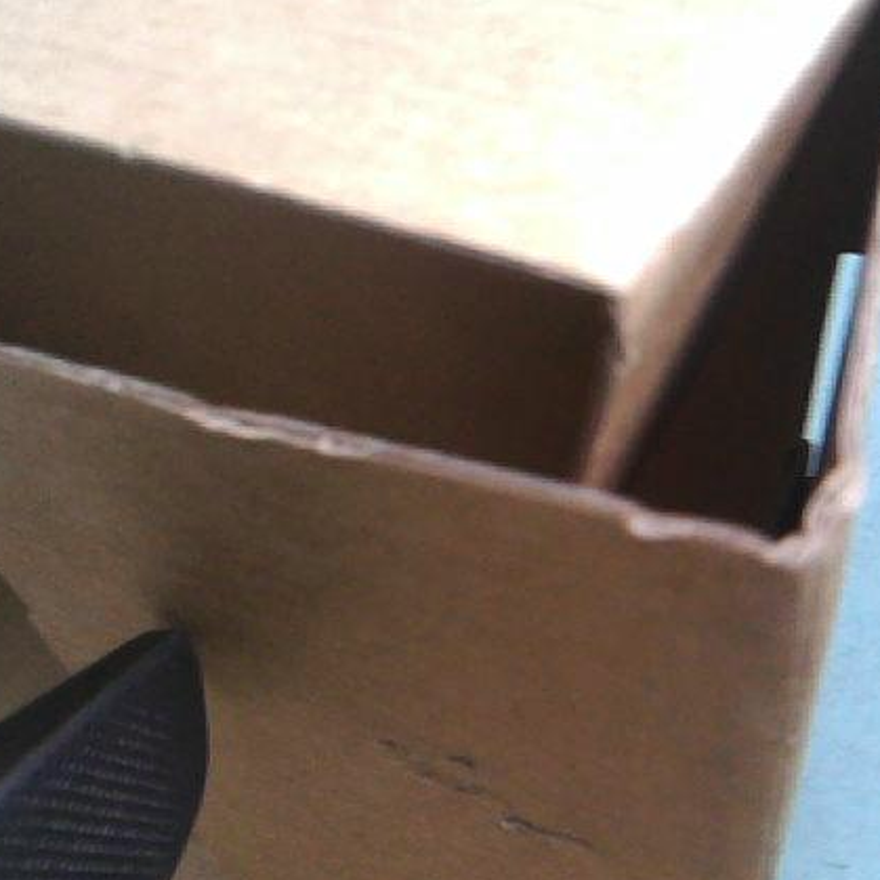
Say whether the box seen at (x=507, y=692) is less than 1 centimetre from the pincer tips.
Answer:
Nope.
